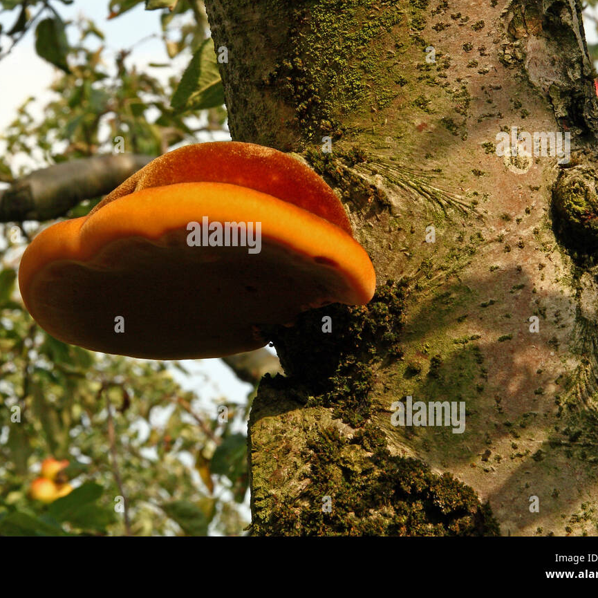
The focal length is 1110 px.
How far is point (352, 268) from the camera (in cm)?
44.3
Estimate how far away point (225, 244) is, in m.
0.437
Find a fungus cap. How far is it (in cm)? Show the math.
Pixel: (182, 278)
Endpoints: (21, 292), (347, 225)
Size in pixels = √((347 - 21)² + (292 - 225)²) = 333 px
Actual size ≈ 14.0 cm
Depth = focal length · actual size / size in pixels = 1110 · 14.0 / 333 = 46.7 cm
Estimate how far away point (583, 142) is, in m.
0.481
